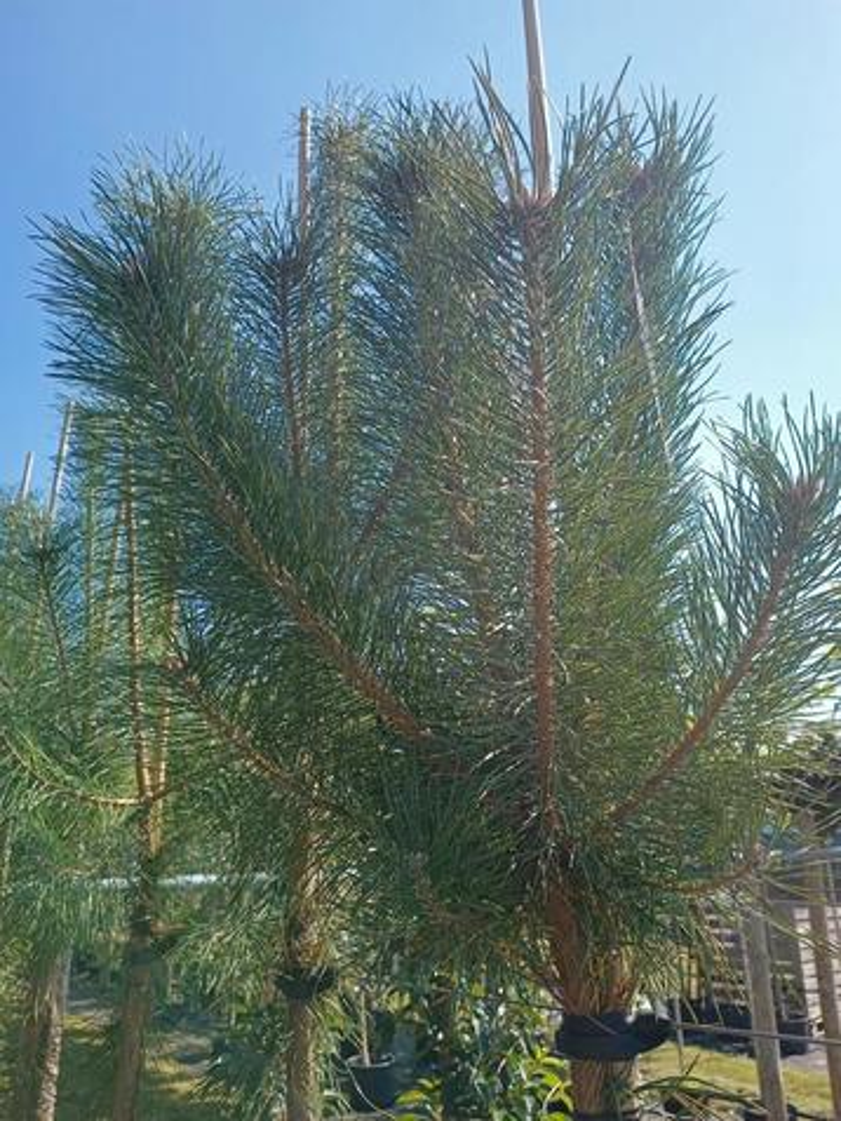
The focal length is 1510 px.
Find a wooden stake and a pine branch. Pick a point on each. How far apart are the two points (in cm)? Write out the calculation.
Wooden stake: at (304, 170), depth ~ 243.1 cm
Pine branch: at (738, 666), depth ~ 170.0 cm
Gap across the image ~ 92.6 cm
Depth gap = 243.1 - 170.0 = 73.1 cm
Total distance = sqrt(gap across the image**2 + depth gap**2) = sqrt(92.6**2 + 73.1**2) = 118.0 cm
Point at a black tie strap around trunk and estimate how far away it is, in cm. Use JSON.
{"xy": [609, 1037], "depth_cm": 180.9}
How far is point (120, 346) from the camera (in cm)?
187.9
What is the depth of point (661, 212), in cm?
196.5
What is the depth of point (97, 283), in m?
1.88
